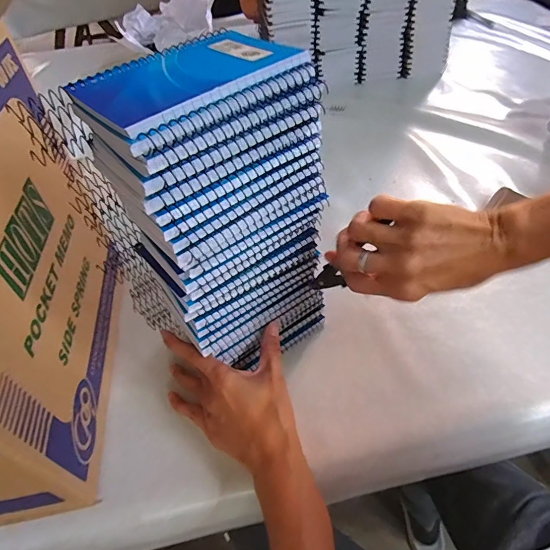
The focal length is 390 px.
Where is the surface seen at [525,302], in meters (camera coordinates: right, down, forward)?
(0.287, 0.031, 0.448)

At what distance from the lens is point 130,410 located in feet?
1.28

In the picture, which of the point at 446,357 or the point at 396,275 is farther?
the point at 446,357

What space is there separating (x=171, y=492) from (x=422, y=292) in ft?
0.89

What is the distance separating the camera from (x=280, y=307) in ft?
1.24

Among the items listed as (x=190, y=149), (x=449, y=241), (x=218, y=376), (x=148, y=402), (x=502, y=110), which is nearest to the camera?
(x=190, y=149)

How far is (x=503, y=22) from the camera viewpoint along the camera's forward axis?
43.30 inches

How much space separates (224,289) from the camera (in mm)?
308

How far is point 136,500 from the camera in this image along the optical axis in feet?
1.10

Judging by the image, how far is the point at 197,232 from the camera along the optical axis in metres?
0.25

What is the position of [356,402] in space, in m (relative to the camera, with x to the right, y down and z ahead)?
(0.079, 0.124, 0.380)

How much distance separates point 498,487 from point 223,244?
465 mm

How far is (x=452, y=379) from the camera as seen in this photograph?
38.7 cm

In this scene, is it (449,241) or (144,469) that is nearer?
(449,241)

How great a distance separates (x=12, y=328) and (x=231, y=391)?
0.550 feet

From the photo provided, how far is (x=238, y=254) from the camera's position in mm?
293

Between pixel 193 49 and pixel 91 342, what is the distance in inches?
10.88

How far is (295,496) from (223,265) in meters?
0.17

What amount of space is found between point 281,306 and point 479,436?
219mm

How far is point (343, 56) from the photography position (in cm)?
82.9

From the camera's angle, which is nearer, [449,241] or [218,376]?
[449,241]

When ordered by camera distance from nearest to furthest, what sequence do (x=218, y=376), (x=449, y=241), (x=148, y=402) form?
1. (x=449, y=241)
2. (x=218, y=376)
3. (x=148, y=402)

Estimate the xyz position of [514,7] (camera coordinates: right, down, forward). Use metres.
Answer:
(0.720, -0.807, 1.178)
